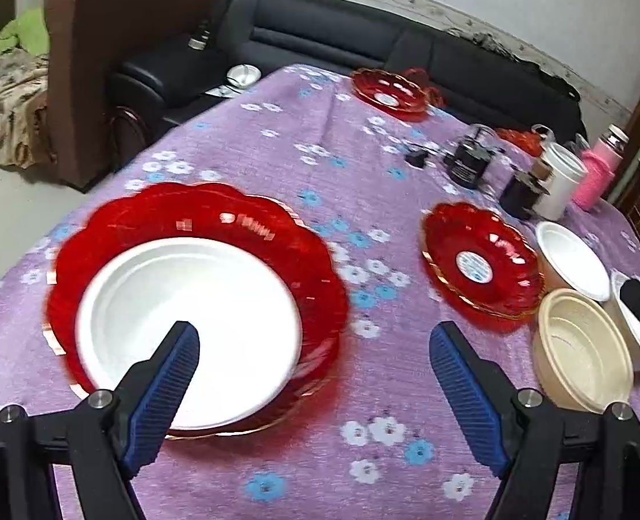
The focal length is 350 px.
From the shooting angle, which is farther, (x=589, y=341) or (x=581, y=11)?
(x=581, y=11)

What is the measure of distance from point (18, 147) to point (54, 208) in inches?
14.02

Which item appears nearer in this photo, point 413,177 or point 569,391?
point 569,391

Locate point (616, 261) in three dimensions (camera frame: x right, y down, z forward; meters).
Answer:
(0.538, 0.018, 0.476)

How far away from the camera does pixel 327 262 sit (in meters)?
0.260

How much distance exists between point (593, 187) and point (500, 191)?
0.841 feet

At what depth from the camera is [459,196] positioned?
0.461 metres

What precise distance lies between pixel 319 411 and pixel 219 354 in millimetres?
78

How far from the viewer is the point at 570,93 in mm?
1246

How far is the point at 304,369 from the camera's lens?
0.203 meters

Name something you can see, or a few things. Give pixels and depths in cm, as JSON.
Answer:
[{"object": "cream bowl", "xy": [583, 354], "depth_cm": 30.9}, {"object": "white bowl", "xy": [575, 262], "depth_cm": 39.3}, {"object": "big red plate", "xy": [282, 239], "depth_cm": 27.3}, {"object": "white plate", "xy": [201, 296], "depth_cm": 23.2}, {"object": "small red dish", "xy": [506, 256], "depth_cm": 37.3}]

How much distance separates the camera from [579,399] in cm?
22.3

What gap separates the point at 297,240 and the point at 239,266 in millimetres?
56

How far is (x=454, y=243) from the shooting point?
38.0 centimetres

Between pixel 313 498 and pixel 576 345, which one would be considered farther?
pixel 576 345

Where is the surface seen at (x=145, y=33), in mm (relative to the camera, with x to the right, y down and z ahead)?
(-699, -887, 1065)

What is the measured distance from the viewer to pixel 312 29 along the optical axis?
1281 millimetres

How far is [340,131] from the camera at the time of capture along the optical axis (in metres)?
0.502
